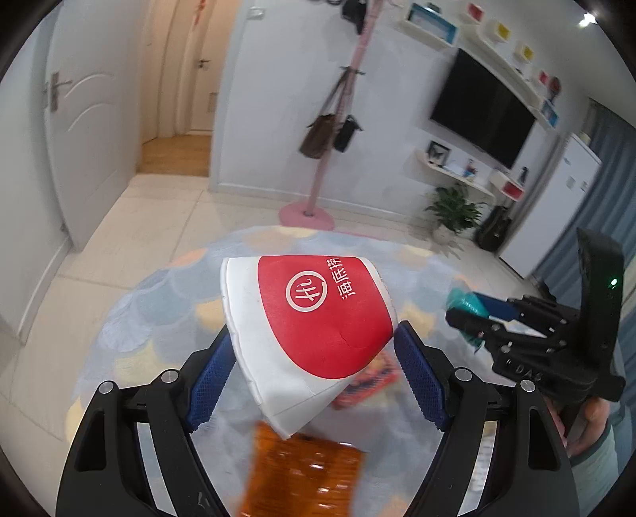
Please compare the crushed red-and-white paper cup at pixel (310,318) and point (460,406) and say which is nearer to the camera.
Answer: Point (460,406), it seems.
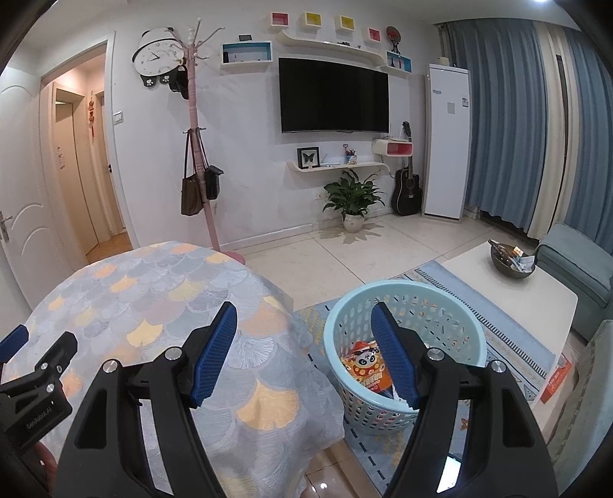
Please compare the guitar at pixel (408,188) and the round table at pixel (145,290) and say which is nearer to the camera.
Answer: The round table, it seems.
